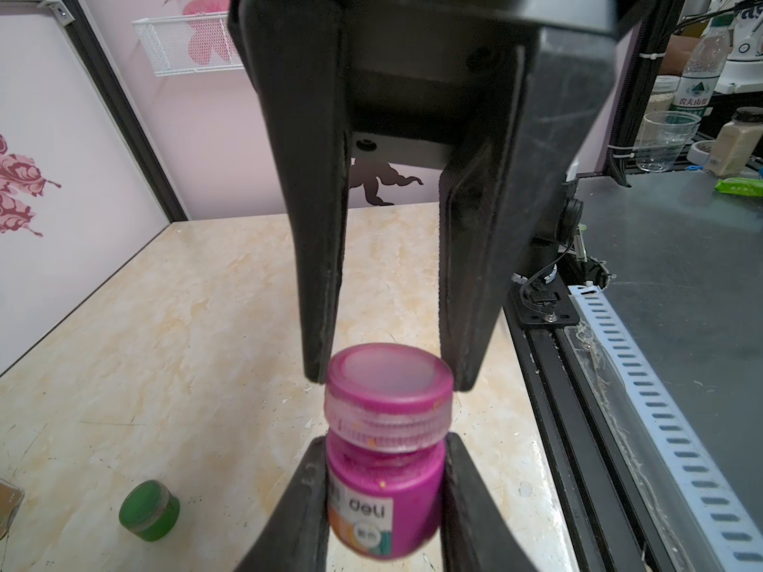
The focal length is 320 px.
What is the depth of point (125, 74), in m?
0.656
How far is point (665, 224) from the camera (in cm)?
53.7
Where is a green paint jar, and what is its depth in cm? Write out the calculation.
Pixel: (148, 513)
Opposite edges: (128, 494), (172, 527)
Size in the image = √((172 - 128)² + (527 - 494)²) = 55 px
Real size ≈ 4.6 cm
Depth = focal length × real size / size in the image = 320 × 4.6 / 55 = 26.8 cm
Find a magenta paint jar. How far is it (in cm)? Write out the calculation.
Pixel: (390, 382)
Opposite edges: (326, 447), (445, 454)
Size in the image = √((445 - 326)² + (454 - 447)²) = 119 px
Real size ≈ 3.0 cm
Depth = focal length × real size / size in the image = 320 × 3.0 / 119 = 8.1 cm
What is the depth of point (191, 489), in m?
0.307
